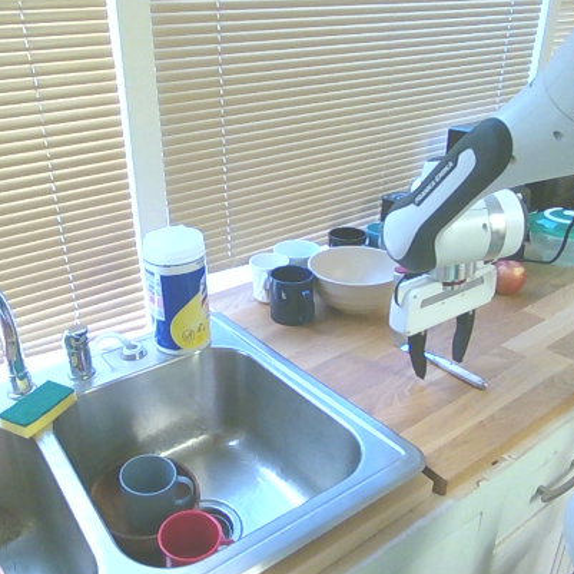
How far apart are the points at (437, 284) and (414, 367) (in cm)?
15.2
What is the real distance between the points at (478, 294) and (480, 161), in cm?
38.5
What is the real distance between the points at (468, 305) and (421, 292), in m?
0.12
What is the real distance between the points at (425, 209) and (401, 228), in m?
0.05
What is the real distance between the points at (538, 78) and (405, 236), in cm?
23.2
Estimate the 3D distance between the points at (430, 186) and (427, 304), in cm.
25.5
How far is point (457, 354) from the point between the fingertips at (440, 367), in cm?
4.1
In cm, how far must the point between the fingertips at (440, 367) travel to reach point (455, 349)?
4.3
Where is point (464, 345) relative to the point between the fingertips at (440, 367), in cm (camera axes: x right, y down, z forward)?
3.8, -3.6, -0.3
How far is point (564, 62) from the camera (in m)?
0.49
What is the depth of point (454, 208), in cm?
62.4
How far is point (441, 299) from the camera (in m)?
0.85
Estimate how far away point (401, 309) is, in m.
0.83
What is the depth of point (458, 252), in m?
0.71
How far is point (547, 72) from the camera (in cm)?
51.1
